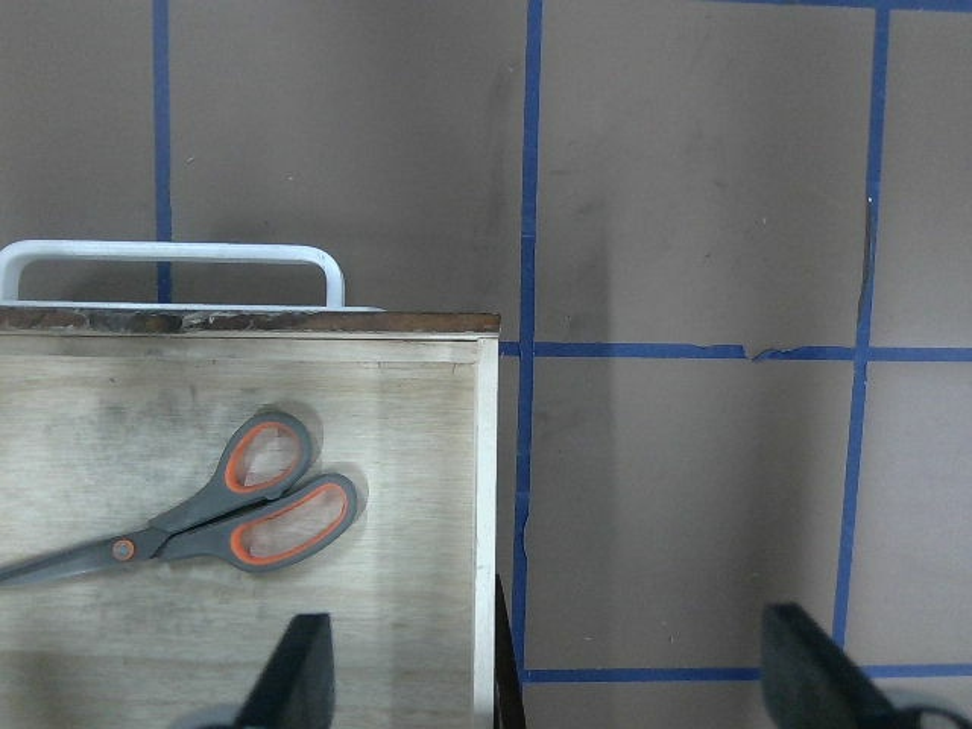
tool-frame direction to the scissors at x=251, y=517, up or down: Down.
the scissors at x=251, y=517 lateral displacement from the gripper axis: 13.7 cm left.
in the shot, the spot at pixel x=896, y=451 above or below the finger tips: Above.
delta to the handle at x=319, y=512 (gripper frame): 10.4 cm left, 4.2 cm down, 21.2 cm forward.
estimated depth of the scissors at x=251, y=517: 36.5 cm.
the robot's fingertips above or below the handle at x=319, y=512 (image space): Below.
